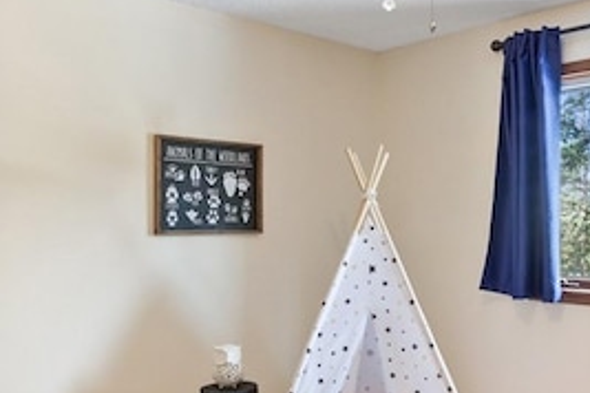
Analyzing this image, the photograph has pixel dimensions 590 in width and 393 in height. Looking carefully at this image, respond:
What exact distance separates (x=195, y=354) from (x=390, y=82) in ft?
6.91

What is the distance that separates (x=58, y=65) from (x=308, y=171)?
4.92 ft

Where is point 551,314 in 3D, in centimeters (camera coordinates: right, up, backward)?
(136, -62, -346)

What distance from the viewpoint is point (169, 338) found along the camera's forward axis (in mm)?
3595

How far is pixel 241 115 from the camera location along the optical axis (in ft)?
12.8

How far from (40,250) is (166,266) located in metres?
0.62

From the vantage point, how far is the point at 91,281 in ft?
11.0

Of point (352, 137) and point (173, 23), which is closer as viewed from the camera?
point (173, 23)

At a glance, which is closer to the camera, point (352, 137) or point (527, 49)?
point (527, 49)

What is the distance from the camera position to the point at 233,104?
12.7 ft

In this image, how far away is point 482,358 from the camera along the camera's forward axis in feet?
12.5

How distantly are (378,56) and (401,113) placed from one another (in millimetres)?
452

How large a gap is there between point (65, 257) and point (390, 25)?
2114mm

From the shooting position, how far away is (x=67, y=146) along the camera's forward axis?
3.33 m

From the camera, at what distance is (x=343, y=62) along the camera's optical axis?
173 inches

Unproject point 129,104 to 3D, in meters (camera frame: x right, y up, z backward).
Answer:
(-0.78, 0.44, -3.51)

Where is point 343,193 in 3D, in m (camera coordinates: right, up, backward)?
(0.32, 0.02, -4.36)

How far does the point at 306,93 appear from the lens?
13.8ft

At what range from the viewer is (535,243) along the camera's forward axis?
338 cm

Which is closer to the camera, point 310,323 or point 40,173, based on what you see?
point 40,173

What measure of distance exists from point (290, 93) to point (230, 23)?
0.52m
